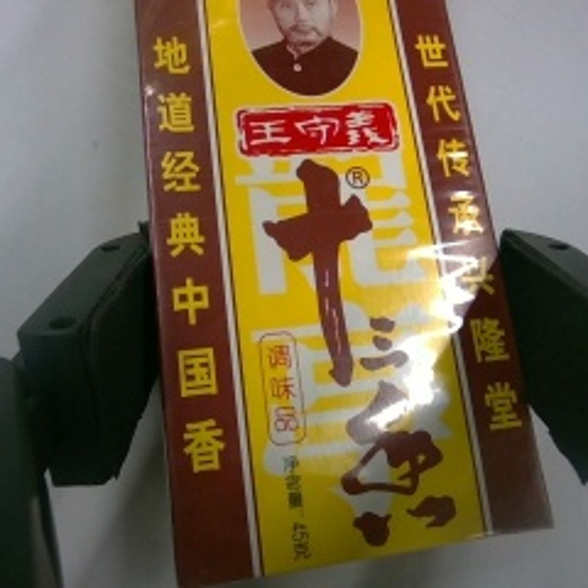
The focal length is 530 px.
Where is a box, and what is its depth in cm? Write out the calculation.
Pixel: (349, 425)
Endpoints: (160, 294), (494, 243)
Span in pixels = sqrt((494 - 160)**2 + (294 - 243)**2) = 338 px
Physical span ~ 5.3 cm
Distance from the camera = focal length * physical span / span in pixels = 530 * 5.3 / 338 = 8.3 cm
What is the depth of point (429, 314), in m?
0.082
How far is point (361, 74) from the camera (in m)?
0.095
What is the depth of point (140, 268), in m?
0.081
